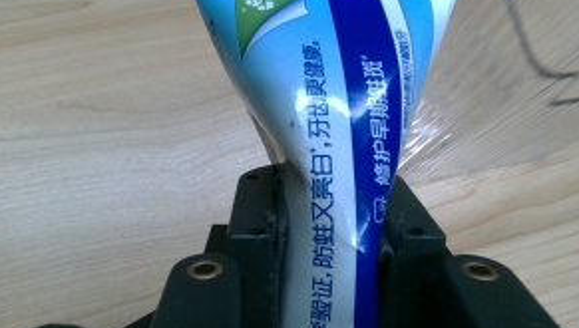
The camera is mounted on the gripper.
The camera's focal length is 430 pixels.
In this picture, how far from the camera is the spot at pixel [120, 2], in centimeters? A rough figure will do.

approx. 23cm

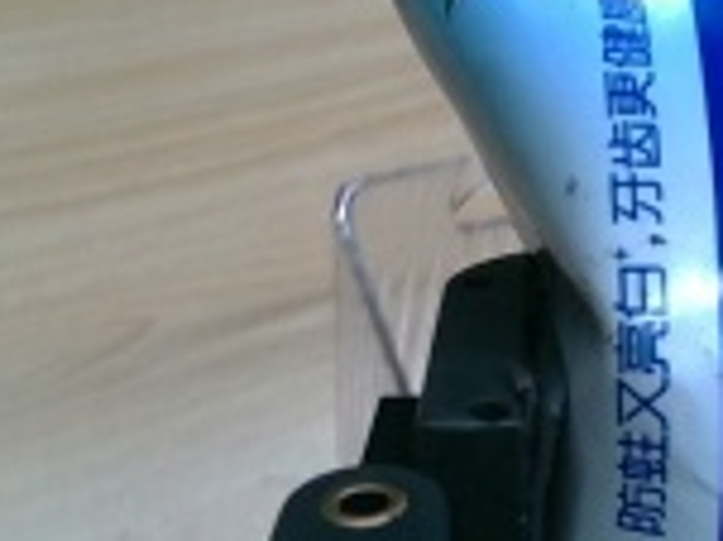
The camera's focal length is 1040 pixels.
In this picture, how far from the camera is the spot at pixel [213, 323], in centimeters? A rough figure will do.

approx. 31cm

